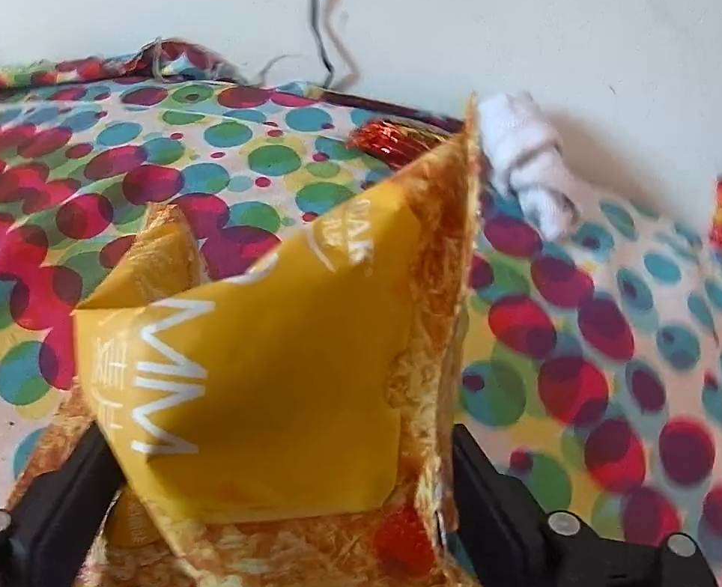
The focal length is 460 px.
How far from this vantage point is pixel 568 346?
0.551 ft

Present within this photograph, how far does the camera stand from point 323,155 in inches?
8.68

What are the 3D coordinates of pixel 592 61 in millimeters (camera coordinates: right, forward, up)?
(132, 206, 124)

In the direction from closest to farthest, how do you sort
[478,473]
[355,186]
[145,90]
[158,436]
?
[158,436], [478,473], [355,186], [145,90]

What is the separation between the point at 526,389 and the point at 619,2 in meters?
0.201

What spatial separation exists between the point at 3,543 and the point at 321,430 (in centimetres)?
6.0

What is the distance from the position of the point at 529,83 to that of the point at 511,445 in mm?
193

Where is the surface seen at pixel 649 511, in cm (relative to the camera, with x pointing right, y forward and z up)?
(10.6, 12.6, -7.3)

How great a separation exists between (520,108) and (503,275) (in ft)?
0.309

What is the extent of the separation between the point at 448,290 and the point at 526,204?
0.148m

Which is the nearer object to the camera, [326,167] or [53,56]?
[326,167]

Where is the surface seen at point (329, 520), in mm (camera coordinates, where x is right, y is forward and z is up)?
(-5, 78, -42)

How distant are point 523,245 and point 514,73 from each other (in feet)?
0.337

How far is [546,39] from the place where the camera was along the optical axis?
0.676 ft

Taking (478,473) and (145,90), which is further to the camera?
(145,90)

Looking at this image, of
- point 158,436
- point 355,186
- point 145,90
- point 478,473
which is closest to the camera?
point 158,436

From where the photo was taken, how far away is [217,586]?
0.070 metres

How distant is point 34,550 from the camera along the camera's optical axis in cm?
5.2

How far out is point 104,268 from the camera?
0.157m

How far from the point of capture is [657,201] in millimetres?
248

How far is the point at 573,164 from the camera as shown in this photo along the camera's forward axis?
0.251 m

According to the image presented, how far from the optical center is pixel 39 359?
5.02 inches
